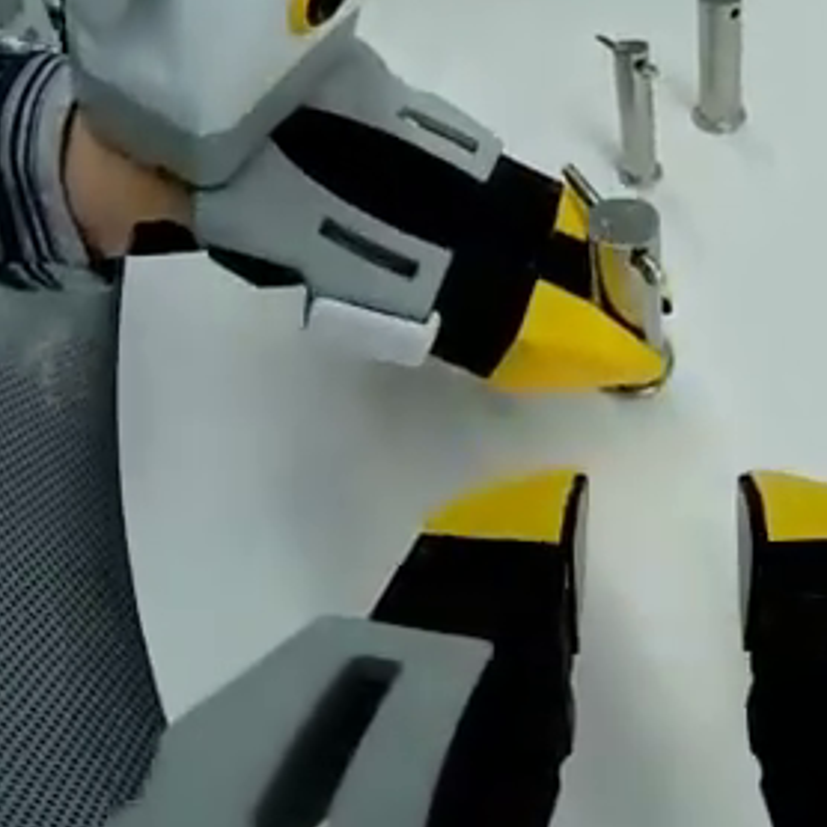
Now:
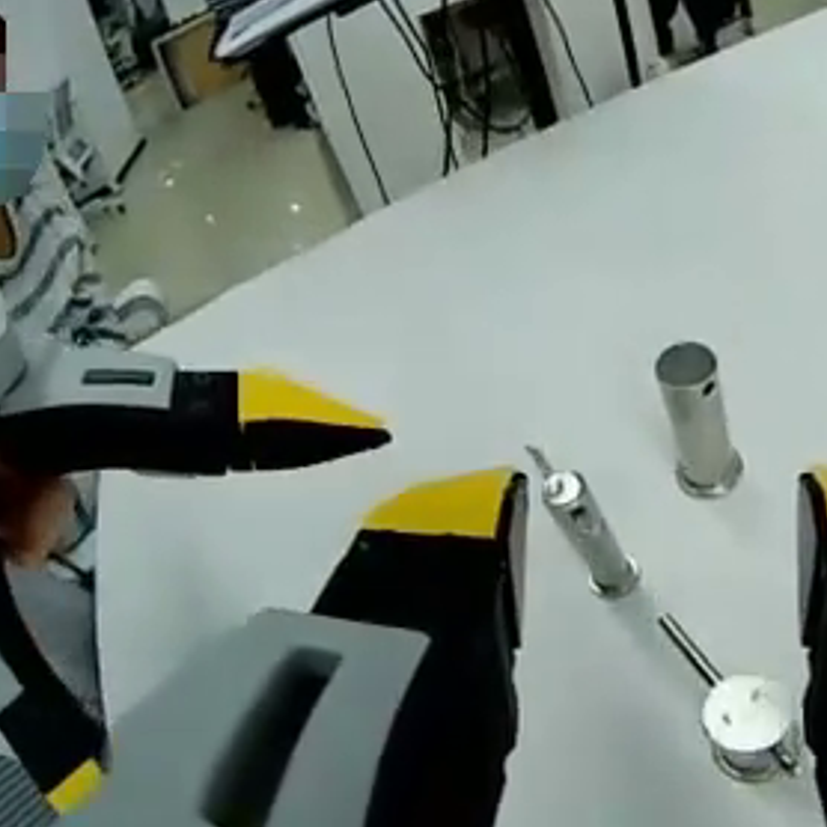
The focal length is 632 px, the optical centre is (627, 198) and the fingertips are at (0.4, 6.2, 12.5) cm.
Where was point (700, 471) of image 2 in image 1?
[714, 108]
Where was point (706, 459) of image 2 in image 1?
[722, 98]
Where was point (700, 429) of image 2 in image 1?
[723, 67]
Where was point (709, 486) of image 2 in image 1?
[718, 121]
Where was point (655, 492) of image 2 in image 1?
[673, 124]
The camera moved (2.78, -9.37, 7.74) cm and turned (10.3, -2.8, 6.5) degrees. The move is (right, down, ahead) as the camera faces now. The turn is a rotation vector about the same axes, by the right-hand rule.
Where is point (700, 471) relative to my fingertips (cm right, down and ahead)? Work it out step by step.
Match in image 1: (714, 108)
Lens distortion: too large to triangulate
Estimated depth ≈ 20.6 cm
Right of the camera ≈ 2.6 cm
Down from the camera ≈ 9.6 cm
From the fingertips = (right, down, depth) - fingertips = (2.6, 9.6, 20.6) - (0.4, 6.2, 12.5) = (2.2, 3.4, 8.1) cm
Would closing now pinch that exact spot? no
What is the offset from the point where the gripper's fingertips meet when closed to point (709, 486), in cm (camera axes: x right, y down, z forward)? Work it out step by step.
Match in image 1: (718, 121)
Lens distortion: too large to triangulate
Estimated depth ≈ 21.2 cm
Right of the camera ≈ 3.0 cm
Down from the camera ≈ 10.5 cm
From the fingertips = (right, down, depth) - fingertips = (3.0, 10.5, 21.2) - (0.4, 6.2, 12.5) = (2.6, 4.3, 8.7) cm
Would closing now pinch that exact spot? no
